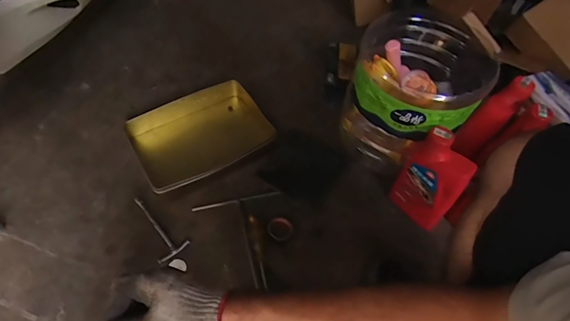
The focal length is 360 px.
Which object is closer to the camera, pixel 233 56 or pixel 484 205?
pixel 484 205

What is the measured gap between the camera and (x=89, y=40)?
47.01 inches

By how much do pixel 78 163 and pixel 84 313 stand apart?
34.3 centimetres

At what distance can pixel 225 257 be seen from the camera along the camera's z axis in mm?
712

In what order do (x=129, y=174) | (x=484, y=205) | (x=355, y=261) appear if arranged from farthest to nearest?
1. (x=129, y=174)
2. (x=355, y=261)
3. (x=484, y=205)

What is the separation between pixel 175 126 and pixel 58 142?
0.923 feet

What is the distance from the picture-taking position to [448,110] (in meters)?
0.638

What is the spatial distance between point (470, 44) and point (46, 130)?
1.005m

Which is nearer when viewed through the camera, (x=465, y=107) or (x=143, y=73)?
(x=465, y=107)

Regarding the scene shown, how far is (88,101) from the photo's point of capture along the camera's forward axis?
931mm

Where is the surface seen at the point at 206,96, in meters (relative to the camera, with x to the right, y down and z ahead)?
(-0.206, -0.167, 0.918)

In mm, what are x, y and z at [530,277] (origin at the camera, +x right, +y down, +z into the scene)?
(193, 92, 291)

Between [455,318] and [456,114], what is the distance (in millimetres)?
439

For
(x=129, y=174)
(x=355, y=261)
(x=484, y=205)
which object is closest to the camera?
(x=484, y=205)

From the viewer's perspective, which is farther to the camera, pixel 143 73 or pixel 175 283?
pixel 143 73

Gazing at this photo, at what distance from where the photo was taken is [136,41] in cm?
118.0

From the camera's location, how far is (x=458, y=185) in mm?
658

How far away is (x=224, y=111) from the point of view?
0.959 metres

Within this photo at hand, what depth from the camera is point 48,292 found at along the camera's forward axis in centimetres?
65.2

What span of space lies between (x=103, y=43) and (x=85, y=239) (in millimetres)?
770

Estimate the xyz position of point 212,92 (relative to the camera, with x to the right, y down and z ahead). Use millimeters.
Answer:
(-190, -179, 921)

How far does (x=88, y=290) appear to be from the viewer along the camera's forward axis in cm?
65.9

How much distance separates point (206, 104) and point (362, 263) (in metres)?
0.547
